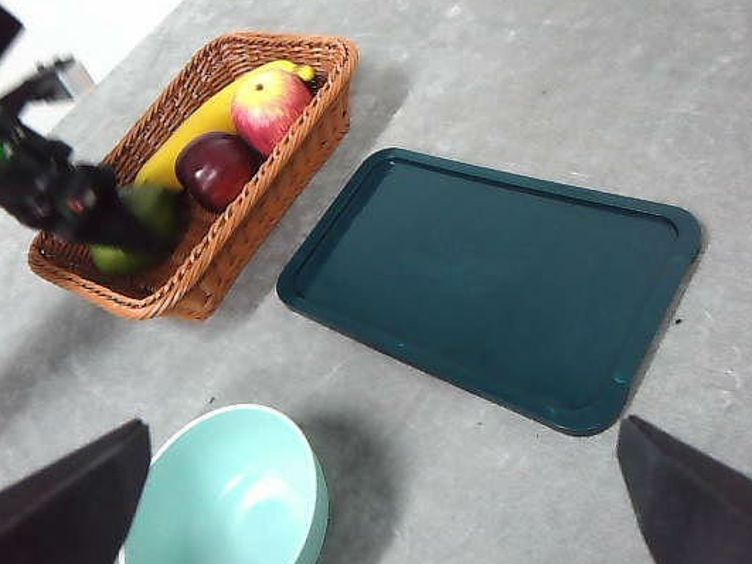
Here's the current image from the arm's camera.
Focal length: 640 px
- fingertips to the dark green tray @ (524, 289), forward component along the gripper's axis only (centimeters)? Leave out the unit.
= 27.6
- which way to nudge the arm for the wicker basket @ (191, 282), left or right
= left
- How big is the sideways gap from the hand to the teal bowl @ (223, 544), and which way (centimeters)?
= left 9.7
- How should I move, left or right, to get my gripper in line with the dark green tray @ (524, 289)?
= right
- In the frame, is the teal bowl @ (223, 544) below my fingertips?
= yes
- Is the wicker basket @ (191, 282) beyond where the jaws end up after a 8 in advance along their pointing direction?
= yes
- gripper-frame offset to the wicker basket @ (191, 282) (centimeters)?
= left 13.5, down 8.9 and forward 31.4
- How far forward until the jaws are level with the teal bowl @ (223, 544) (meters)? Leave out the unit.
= 0.198
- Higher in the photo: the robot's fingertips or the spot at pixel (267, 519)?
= the robot's fingertips
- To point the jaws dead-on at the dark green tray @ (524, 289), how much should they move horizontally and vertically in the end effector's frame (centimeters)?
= right 9.0 and down 7.9
